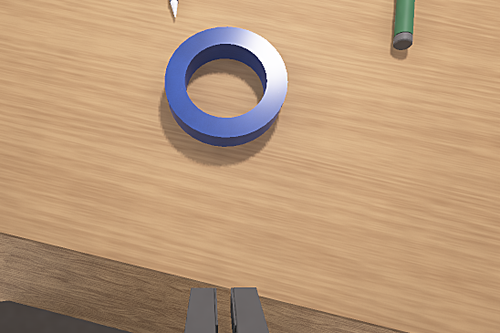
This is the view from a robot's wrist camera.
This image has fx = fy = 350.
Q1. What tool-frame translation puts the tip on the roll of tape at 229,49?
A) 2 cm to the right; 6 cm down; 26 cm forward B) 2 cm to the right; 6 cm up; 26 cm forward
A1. B) 2 cm to the right; 6 cm up; 26 cm forward

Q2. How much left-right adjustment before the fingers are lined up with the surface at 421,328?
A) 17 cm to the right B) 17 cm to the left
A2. A) 17 cm to the right

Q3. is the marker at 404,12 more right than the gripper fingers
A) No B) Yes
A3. B) Yes

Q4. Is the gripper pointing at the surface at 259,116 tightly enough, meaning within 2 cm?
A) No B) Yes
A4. A) No

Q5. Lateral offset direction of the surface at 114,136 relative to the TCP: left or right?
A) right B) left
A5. B) left

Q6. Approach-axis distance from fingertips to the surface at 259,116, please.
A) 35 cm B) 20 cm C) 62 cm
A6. B) 20 cm

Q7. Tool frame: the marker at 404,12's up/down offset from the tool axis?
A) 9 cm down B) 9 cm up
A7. B) 9 cm up

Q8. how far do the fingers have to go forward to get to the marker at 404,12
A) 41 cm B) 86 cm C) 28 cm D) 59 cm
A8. C) 28 cm

